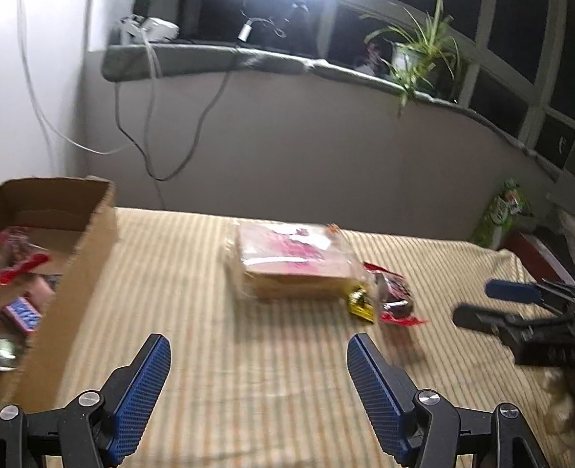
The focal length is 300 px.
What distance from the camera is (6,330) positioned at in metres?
0.150

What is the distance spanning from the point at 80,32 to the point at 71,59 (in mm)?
69

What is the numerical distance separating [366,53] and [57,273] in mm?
1396

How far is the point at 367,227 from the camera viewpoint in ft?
2.682

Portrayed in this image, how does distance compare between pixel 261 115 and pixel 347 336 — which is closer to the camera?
pixel 347 336

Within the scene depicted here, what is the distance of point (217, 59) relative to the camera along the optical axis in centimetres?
51.0

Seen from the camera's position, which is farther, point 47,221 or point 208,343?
point 47,221

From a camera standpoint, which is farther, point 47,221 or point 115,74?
point 115,74

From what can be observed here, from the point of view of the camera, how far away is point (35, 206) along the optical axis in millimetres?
247

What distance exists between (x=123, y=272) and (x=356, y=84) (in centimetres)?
58.2

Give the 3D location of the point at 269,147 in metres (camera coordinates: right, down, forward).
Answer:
(-0.036, -0.189, 0.640)

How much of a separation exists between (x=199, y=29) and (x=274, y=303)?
1355mm

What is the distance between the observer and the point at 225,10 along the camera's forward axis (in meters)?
1.070

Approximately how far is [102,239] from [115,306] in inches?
2.37

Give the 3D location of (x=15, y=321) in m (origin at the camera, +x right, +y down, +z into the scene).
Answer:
(-0.197, 0.059, 0.145)

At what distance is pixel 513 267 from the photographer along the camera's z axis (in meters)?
0.407

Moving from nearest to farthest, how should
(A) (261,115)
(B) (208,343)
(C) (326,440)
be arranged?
(C) (326,440), (B) (208,343), (A) (261,115)

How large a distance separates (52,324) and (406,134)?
75.5 cm

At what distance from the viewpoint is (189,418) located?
0.156 metres

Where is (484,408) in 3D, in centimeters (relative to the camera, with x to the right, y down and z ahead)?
(18.5, 15.1, 19.6)

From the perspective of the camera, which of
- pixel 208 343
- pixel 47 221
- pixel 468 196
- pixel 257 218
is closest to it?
pixel 208 343

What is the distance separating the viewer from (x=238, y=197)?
0.696 m

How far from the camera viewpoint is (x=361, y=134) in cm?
65.8
